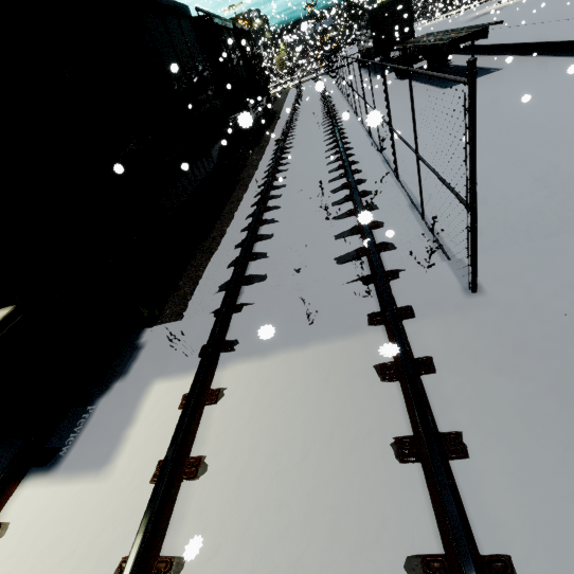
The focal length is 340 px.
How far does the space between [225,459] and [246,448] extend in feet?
0.66

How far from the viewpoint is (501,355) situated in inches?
114

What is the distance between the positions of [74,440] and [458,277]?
15.1 ft

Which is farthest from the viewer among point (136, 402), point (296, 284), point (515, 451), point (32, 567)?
point (296, 284)

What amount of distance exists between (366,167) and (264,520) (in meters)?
7.54

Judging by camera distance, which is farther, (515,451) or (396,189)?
(396,189)

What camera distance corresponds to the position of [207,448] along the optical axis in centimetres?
298

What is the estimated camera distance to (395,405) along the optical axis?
2800 millimetres

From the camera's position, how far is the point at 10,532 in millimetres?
2856

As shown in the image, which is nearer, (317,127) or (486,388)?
(486,388)

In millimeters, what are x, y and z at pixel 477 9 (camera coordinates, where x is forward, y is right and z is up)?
(49541, 26085, 38339)

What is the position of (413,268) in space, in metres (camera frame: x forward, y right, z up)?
(4.33, 1.57, 0.23)

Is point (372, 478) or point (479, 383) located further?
point (479, 383)

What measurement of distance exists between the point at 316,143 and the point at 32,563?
1242 centimetres

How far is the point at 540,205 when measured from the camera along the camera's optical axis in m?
5.11

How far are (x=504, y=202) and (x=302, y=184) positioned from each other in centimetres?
468

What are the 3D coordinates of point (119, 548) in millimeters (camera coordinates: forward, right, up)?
(2461, -1285, -1994)

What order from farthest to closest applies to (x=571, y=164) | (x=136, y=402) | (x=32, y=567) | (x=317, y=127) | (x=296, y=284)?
(x=317, y=127) → (x=571, y=164) → (x=296, y=284) → (x=136, y=402) → (x=32, y=567)

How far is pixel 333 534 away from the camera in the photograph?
85.1 inches

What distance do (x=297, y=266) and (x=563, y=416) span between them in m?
3.64

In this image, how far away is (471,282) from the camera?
3545 mm

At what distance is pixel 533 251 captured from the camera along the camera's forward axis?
386cm

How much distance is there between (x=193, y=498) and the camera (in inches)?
104
